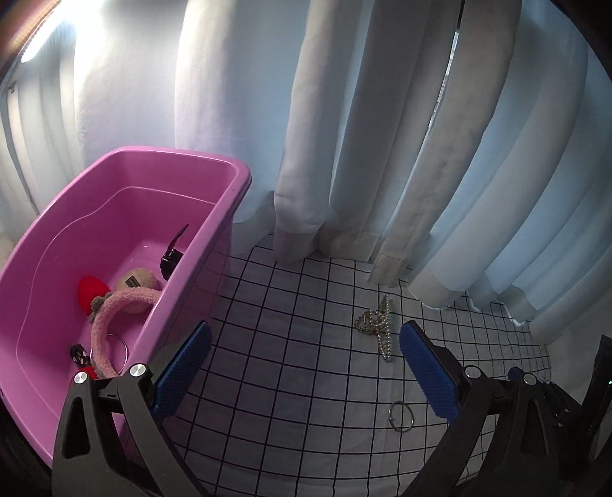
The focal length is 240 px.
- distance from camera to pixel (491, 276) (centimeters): 37.9
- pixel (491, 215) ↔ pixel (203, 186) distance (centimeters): 39.0
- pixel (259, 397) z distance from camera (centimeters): 25.9
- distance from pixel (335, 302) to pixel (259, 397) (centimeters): 19.0
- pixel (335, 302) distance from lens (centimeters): 37.5
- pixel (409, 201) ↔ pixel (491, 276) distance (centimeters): 28.7
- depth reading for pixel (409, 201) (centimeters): 29.4
